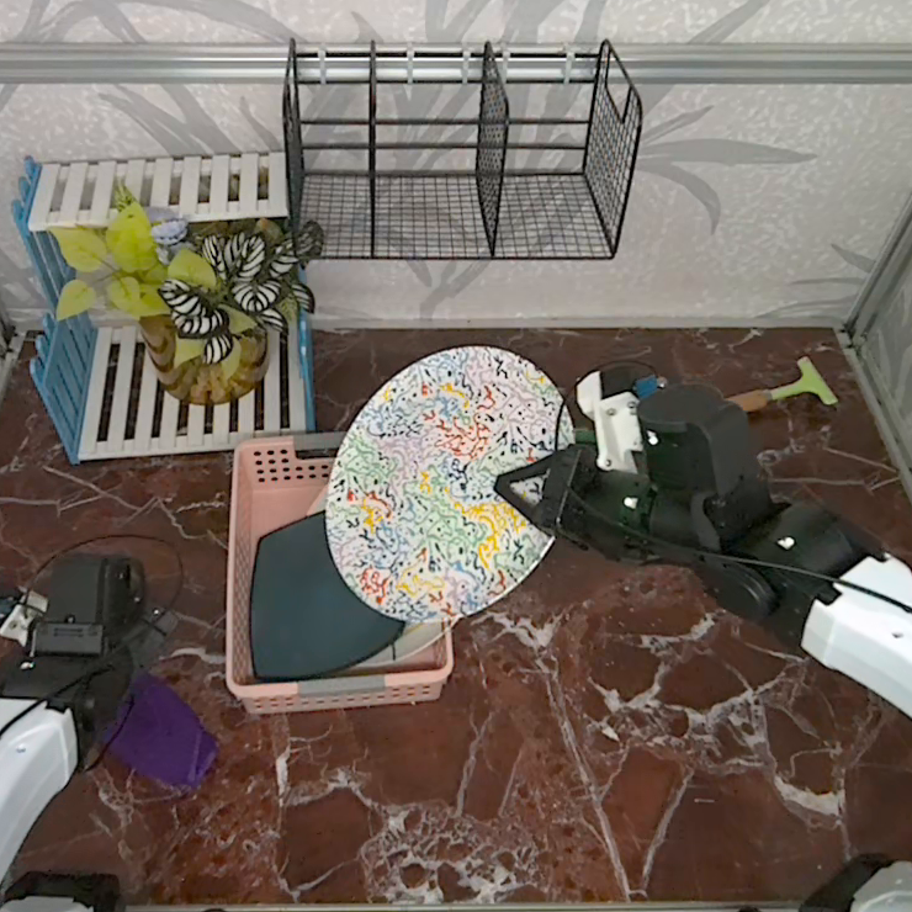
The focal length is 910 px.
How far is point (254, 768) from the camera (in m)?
0.86
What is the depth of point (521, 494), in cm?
74.8
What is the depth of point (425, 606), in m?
0.75
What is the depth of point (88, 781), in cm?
85.6
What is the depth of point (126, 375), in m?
1.16
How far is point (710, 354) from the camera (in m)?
1.21
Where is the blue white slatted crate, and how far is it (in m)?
(96, 393), 1.141 m
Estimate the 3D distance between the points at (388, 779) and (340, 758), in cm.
5.0
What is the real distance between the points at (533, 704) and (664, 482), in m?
0.39
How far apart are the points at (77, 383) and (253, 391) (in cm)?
21.6
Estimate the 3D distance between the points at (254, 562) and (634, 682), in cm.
41.6
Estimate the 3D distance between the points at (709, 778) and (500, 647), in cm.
22.8
